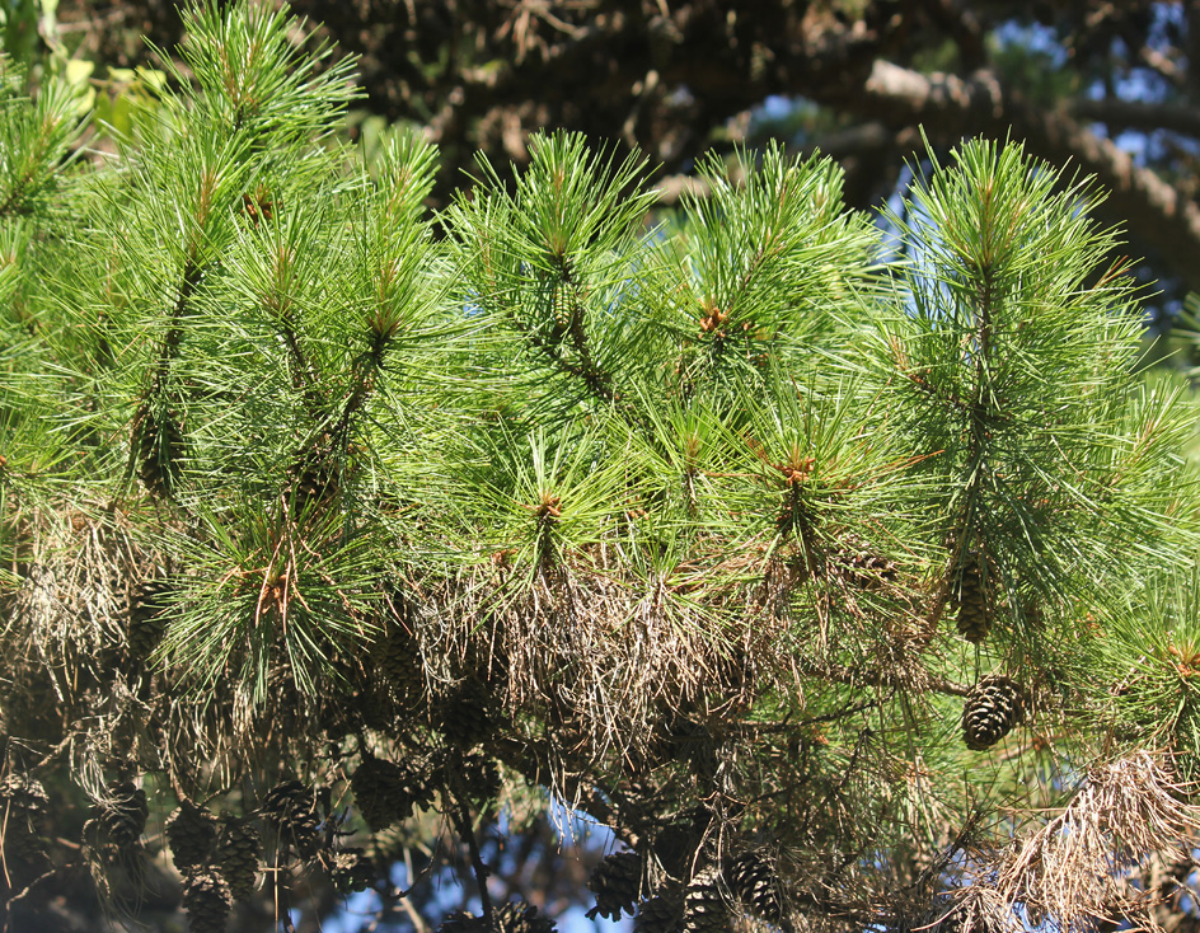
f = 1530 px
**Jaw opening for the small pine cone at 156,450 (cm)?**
3.0 centimetres

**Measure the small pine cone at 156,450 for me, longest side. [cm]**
5.2 centimetres

